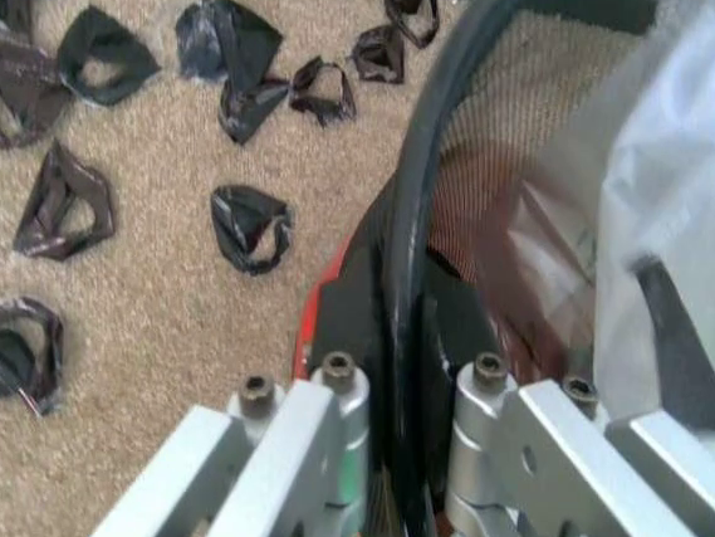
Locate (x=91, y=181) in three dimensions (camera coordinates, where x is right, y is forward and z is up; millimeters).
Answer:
(-203, 307, 49)

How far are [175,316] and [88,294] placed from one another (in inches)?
2.36

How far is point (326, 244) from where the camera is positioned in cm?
36.9

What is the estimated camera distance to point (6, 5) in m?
0.308

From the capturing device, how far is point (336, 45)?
0.406 metres

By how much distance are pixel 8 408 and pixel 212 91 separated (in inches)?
9.10

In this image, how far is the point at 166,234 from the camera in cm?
32.1

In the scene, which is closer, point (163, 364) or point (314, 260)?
point (163, 364)

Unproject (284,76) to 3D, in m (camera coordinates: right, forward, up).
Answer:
(-0.068, 0.382, 0.135)

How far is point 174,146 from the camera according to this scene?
1.103 feet

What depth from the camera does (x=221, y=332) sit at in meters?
0.321

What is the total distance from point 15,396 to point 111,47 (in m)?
0.211

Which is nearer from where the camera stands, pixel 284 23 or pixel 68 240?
pixel 68 240

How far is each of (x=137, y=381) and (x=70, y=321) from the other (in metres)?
0.056

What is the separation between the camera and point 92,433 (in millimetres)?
279

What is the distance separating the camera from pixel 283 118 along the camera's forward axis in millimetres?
375

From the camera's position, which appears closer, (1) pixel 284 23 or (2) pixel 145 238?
(2) pixel 145 238

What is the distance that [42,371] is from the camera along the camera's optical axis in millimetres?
273

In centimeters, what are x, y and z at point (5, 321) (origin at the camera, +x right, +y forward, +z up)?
(-23.7, 27.0, -2.7)

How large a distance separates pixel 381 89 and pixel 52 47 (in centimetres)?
28.2

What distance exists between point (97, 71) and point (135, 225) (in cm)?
10.1
